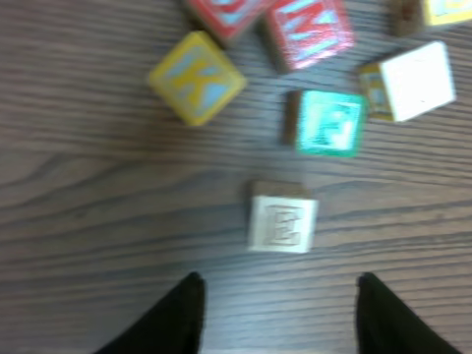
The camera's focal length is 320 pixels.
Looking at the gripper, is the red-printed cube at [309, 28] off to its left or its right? right
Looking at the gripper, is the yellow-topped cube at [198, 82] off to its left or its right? left
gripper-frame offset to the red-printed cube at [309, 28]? 1.5 cm right, 7.0 cm up, 8.0 cm forward
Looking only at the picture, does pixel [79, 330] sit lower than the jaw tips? yes
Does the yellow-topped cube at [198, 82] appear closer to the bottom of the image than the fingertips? no
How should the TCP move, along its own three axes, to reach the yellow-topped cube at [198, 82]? 3.3 cm left, 4.9 cm up, 7.1 cm forward
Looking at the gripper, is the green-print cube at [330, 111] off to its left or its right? right
